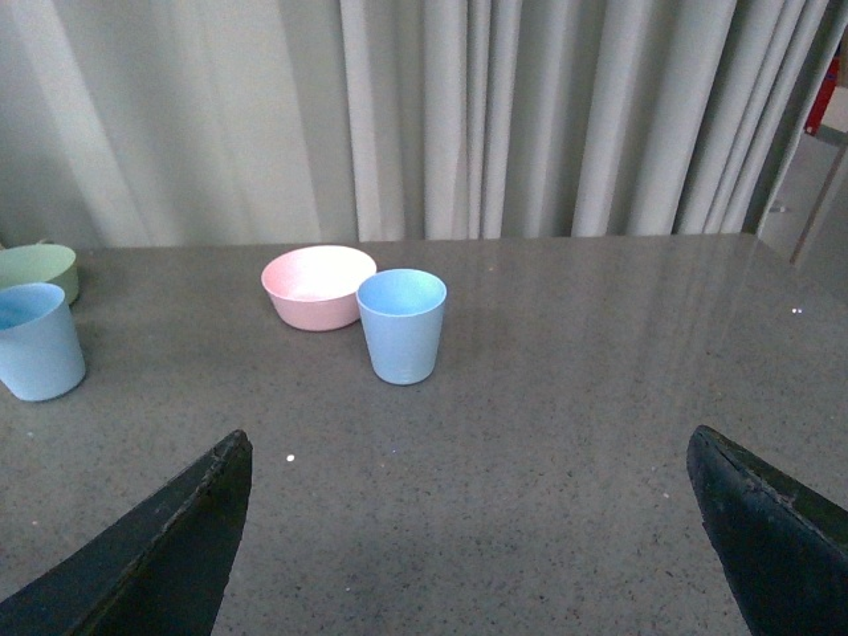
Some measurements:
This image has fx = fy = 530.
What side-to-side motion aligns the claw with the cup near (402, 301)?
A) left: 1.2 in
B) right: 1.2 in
A) left: 1.2 in
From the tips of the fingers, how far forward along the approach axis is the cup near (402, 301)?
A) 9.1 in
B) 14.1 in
B) 14.1 in
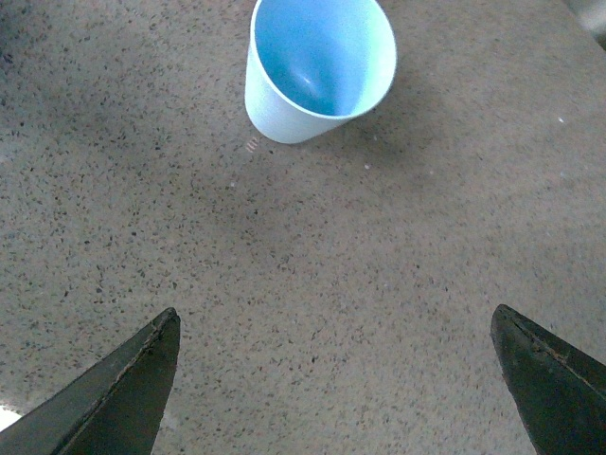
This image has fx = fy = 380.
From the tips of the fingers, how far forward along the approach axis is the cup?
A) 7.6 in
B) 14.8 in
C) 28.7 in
A) 7.6 in
